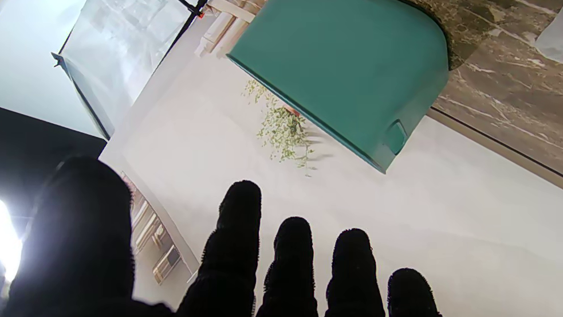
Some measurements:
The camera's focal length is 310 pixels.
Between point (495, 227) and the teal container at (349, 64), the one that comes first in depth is the teal container at (349, 64).
